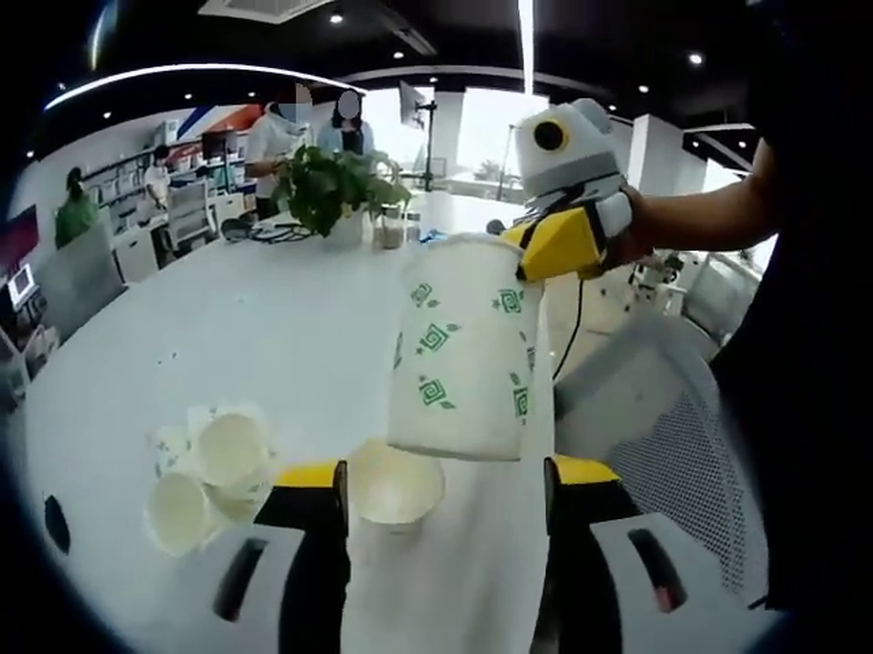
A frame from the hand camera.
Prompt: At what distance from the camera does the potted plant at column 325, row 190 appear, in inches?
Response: Somewhere near 23.8 in.

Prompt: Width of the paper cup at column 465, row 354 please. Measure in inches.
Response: My estimate is 2.2 in.

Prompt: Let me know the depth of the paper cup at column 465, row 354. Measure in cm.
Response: The depth is 10.0 cm.

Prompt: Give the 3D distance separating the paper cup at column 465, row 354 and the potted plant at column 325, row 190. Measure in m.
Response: Roughly 0.678 m in a straight line.

